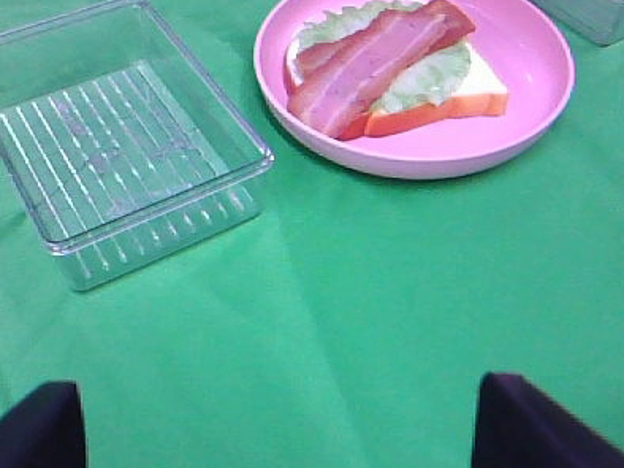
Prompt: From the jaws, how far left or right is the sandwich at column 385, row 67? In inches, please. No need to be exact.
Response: Right by 3 in

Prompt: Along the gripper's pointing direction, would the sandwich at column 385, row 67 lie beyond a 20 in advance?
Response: No

